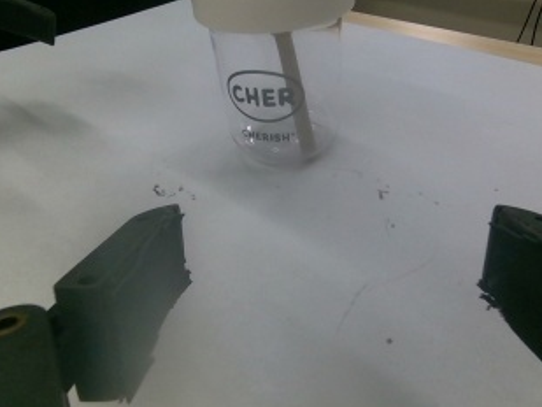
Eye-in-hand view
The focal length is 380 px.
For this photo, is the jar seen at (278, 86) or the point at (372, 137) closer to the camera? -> the jar seen at (278, 86)
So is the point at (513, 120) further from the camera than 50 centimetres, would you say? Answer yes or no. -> no
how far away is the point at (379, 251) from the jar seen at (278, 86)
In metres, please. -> 0.098 metres
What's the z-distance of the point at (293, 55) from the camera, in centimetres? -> 18.5 centimetres
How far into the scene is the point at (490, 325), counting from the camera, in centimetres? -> 14.6 centimetres
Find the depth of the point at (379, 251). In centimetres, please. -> 18.0 centimetres
